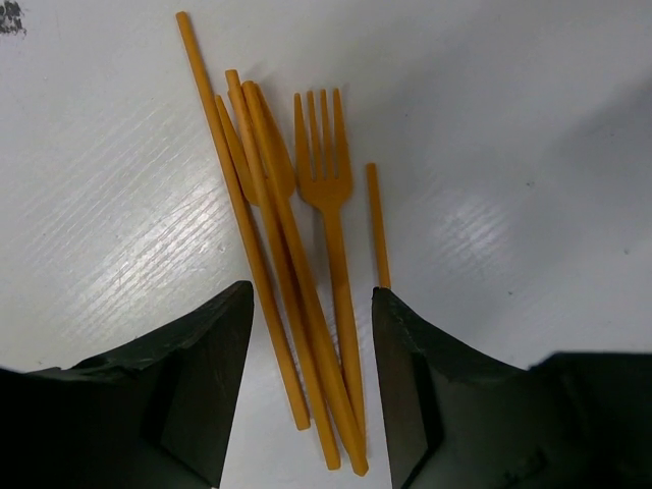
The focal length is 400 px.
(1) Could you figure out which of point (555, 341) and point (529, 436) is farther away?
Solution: point (555, 341)
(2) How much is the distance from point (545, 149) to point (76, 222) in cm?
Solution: 20.5
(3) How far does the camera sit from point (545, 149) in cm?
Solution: 17.7
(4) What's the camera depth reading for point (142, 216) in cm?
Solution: 16.8
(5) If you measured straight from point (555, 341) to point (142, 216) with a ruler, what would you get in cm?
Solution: 20.5
